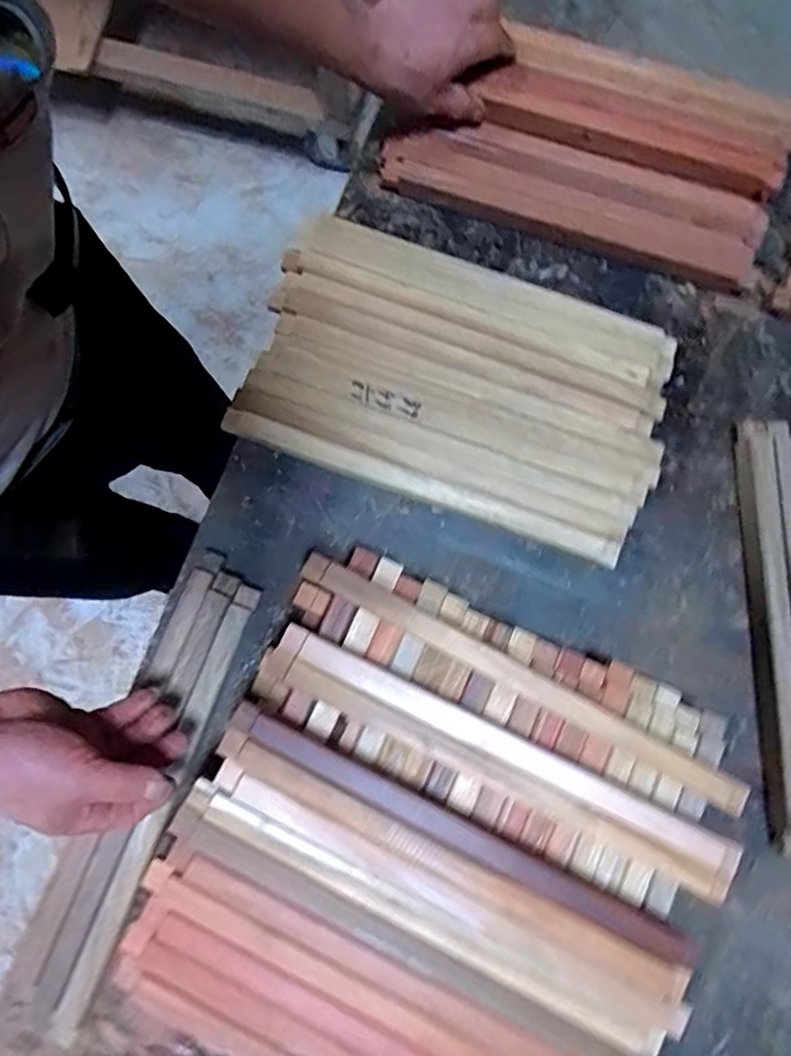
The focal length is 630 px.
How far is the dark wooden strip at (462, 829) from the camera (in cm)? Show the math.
Endpoints: (234, 715), (692, 958)
Actual size ~ 36.6 cm
Size in pixels = sqrt((692 - 234)**2 + (958 - 715)**2) = 518 px
Distance = focal length * actual size / size in pixels = 630 * 36.6 / 518 = 44.5 cm
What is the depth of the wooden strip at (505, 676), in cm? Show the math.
Endpoints: (308, 563), (745, 803)
Actual size ~ 36.9 cm
Size in pixels = sqrt((745 - 308)**2 + (803 - 563)**2) = 499 px
Distance = focal length * actual size / size in pixels = 630 * 36.9 / 499 = 46.6 cm
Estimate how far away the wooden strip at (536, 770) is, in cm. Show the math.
Endpoints: (281, 650), (734, 877)
Actual size ~ 36.5 cm
Size in pixels = sqrt((734 - 281)**2 + (877 - 650)**2) = 507 px
Distance = focal length * actual size / size in pixels = 630 * 36.5 / 507 = 45.4 cm
